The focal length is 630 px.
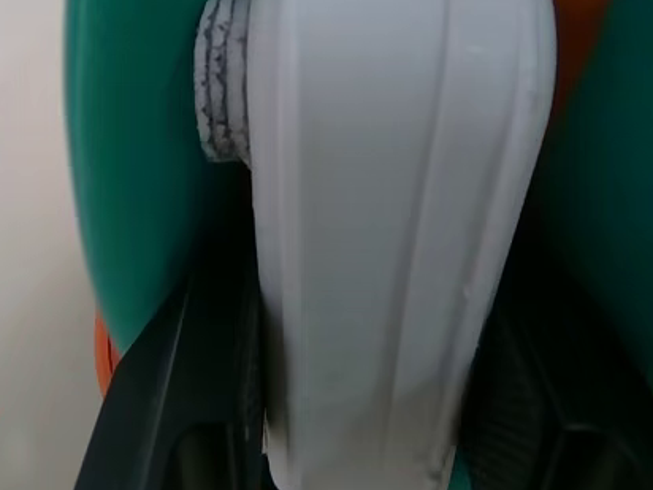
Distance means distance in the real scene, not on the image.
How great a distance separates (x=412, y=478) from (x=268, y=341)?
0.028 m

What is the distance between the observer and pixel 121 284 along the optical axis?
73 millimetres

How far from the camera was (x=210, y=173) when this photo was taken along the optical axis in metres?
0.069

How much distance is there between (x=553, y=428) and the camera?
0.187 feet

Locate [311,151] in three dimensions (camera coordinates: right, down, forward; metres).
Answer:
(-0.001, -0.008, 0.055)

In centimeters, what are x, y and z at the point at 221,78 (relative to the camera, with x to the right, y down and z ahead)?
(-1.0, -1.6, 5.9)

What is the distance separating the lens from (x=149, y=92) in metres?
0.061

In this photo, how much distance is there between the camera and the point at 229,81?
0.059m

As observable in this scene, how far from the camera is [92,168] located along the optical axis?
6.5 cm

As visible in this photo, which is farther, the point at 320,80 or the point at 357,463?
the point at 357,463

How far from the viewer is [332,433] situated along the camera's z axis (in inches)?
2.90

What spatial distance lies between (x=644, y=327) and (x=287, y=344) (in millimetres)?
40

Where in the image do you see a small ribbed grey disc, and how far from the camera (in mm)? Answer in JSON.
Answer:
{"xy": [225, 78], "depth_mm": 59}

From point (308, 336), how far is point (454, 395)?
18 mm

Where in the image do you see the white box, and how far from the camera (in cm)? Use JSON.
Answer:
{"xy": [397, 210], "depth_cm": 5.7}

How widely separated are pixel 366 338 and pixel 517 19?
33 mm

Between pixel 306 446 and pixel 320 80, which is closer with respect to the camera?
pixel 320 80

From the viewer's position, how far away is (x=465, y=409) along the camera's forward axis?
73 millimetres
